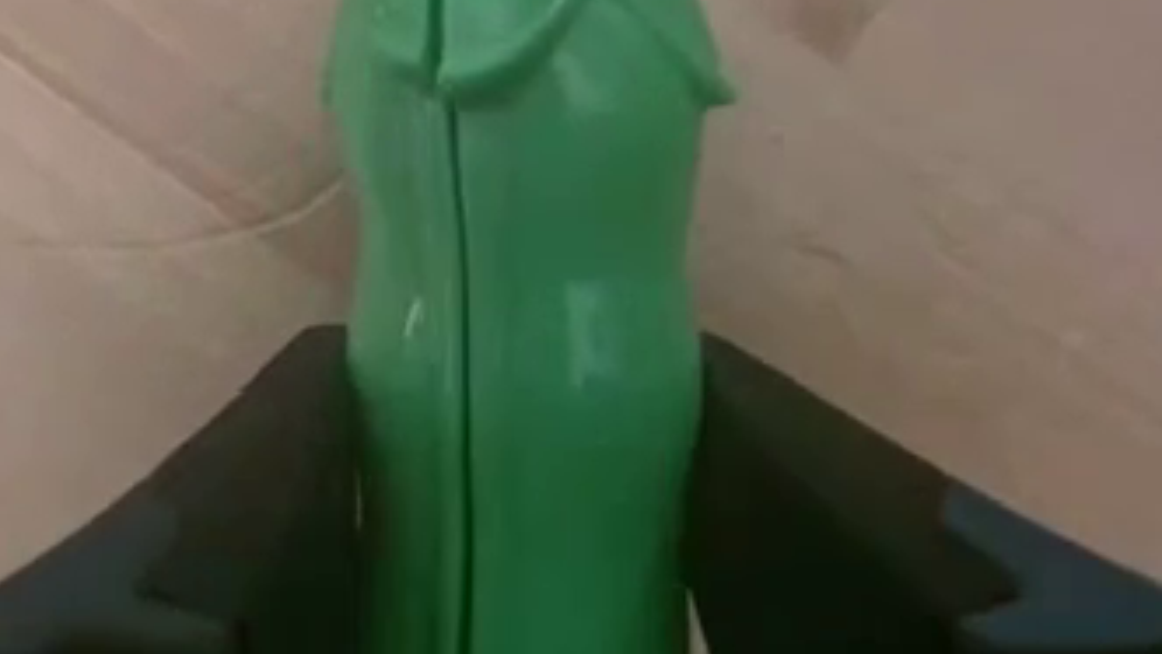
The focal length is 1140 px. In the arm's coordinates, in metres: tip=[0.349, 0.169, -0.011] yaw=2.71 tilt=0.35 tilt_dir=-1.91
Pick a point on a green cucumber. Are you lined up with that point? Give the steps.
Green cucumber: pixel (512, 285)
Going straight down, the gripper lands at: (531, 363)
Offset right in the image ≈ -0.003 m
Offset up in the image ≈ 0.010 m
Image right, in the arm's axes = (cos(yaw), sin(yaw)) = (cos(2.71), sin(2.71)) = (-0.908, 0.418)
Image up, in the arm's axes = (-sin(yaw), cos(yaw)) = (-0.418, -0.908)
Move = offset right × image right + offset up × image up = -0.003 × (-0.908, 0.418) + 0.010 × (-0.418, -0.908) = (-0.001, -0.010) m
Target = tip + move = (0.349, 0.169) + (-0.001, -0.010) = (0.348, 0.159) m
Length of the move = √((-0.001)² + (-0.010)²) = 0.010 m
Lined up (within 0.02 m)? 0.010 < 0.02, so yes
